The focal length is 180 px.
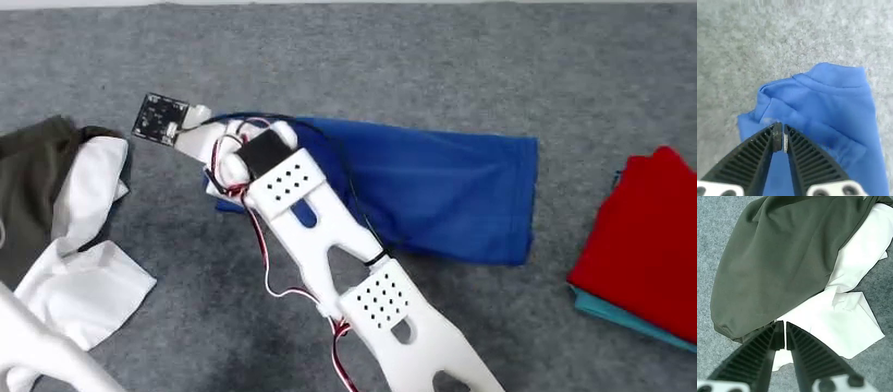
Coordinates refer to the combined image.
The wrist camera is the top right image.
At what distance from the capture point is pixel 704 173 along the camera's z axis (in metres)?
0.15

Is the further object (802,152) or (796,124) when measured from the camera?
(796,124)

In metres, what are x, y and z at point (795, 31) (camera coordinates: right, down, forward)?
(0.000, -0.059, 0.165)

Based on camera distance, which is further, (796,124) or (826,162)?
(796,124)

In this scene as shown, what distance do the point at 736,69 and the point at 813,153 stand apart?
95 millimetres

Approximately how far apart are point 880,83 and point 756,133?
0.14 m

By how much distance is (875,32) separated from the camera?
0.624ft

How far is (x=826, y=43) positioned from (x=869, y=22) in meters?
0.05

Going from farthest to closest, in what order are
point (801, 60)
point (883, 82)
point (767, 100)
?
point (883, 82), point (801, 60), point (767, 100)

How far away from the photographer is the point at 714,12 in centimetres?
14.6

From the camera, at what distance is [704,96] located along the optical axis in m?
0.15

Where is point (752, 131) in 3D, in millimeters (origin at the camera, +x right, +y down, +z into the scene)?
(-33, 26, 146)

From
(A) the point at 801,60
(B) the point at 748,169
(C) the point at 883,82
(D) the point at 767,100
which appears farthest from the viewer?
(C) the point at 883,82

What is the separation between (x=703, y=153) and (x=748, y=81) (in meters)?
0.07

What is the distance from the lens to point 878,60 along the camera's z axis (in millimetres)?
192

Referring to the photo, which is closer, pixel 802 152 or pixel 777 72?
pixel 802 152

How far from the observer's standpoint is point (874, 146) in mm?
162

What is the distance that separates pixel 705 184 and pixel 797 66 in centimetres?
12.0

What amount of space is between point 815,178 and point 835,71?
0.320 ft

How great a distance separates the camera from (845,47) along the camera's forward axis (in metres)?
0.18

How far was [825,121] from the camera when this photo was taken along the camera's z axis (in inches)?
6.23

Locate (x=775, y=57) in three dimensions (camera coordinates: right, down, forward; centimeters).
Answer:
(-1.7, -3.6, 16.2)

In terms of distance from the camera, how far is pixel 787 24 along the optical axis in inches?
6.42
